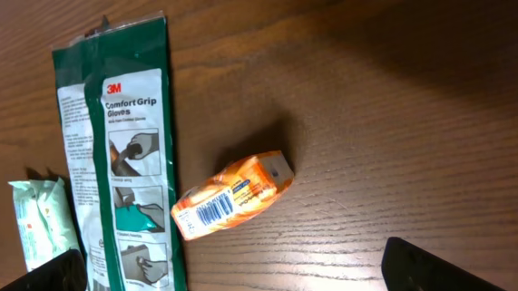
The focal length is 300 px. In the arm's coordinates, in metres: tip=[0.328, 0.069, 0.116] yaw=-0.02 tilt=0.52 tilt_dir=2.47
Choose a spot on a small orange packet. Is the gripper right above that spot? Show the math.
Small orange packet: pixel (240, 191)
Going straight down, the gripper lands at: (301, 191)
Gap right in the image ≈ -0.025 m
Gap up in the image ≈ 0.007 m
Image right, in the arm's axes = (cos(yaw), sin(yaw)) = (cos(-0.02), sin(-0.02)) = (1.000, -0.020)
Image up, in the arm's axes = (-sin(yaw), cos(yaw)) = (0.020, 1.000)
Move = gap right × image right + gap up × image up = -0.025 × (1.000, -0.020) + 0.007 × (0.020, 1.000) = (-0.025, 0.007) m
New position = tip + move = (0.328, 0.069) + (-0.025, 0.007) = (0.303, 0.076) m
Length of the move = √((-0.025)² + 0.007²) = 0.026 m
Lined up (within 0.02 m)? 0.026 ≥ 0.02, so no
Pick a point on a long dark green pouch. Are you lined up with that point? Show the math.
Long dark green pouch: pixel (112, 64)
Going straight down, the gripper lands at: (301, 191)
Gap right in the image ≈ -0.162 m
Gap up in the image ≈ 0.098 m
Image right, in the arm's axes = (cos(yaw), sin(yaw)) = (cos(-0.02), sin(-0.02)) = (1.000, -0.020)
Image up, in the arm's axes = (-sin(yaw), cos(yaw)) = (0.020, 1.000)
Move = gap right × image right + gap up × image up = -0.162 × (1.000, -0.020) + 0.098 × (0.020, 1.000) = (-0.160, 0.101) m
New position = tip + move = (0.328, 0.069) + (-0.160, 0.101) = (0.168, 0.170) m
Length of the move = √((-0.160)² + 0.101²) = 0.189 m
Lined up (within 0.02 m)? 0.189 ≥ 0.02, so no
